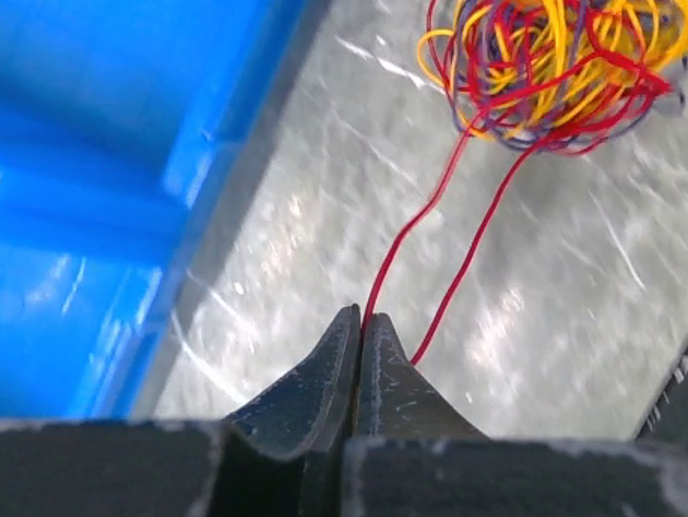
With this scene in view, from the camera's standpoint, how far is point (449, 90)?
263mm

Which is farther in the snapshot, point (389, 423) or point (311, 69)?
point (311, 69)

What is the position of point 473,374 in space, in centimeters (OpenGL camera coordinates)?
(6.3, -5.6, -28.0)

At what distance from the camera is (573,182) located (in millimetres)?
265

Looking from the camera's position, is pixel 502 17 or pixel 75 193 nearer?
pixel 75 193

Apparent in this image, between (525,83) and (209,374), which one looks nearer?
(525,83)

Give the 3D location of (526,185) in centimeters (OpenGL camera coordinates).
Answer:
(8.5, 3.4, -26.7)

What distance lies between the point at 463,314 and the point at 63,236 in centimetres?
17.1

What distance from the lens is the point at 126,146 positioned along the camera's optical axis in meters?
0.283

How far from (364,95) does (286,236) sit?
7.5 cm

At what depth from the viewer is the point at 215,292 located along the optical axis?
0.289 metres

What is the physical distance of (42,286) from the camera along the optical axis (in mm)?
295

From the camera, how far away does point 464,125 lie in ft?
0.875

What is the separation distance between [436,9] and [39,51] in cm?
18.5

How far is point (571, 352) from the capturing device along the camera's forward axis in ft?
0.898

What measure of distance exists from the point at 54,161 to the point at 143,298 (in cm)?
5.8

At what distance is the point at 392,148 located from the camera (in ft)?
0.892
